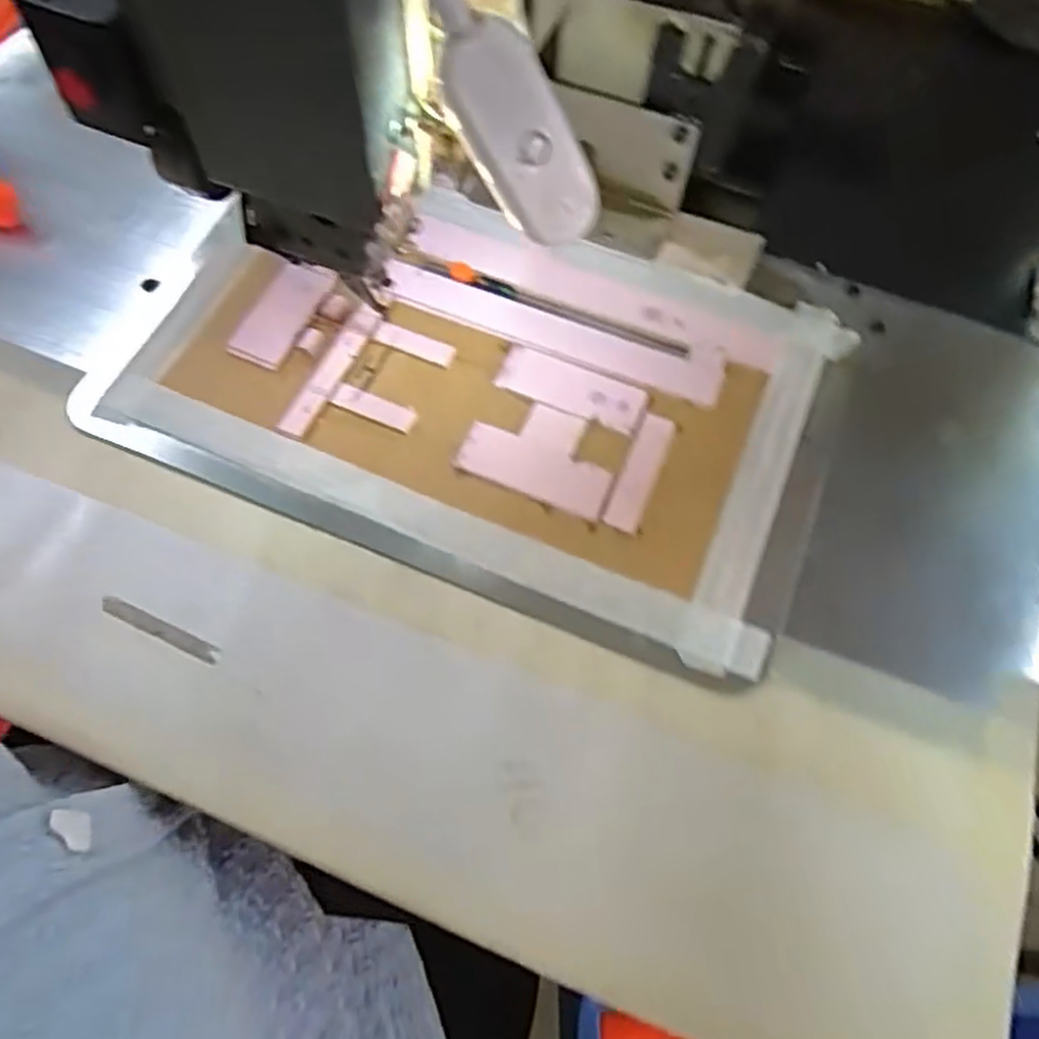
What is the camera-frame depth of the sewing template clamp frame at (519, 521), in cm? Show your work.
Edge pixels: (85, 392), (787, 617)
Actual size parallel to the image plane ≈ 41.1 cm
Size in the image = √((787 - 85)² + (617 - 392)²) = 737 px
Focal length ≈ 760 px
Depth = focal length · actual size / size in the image = 760 · 41.1 / 737 = 42.4 cm
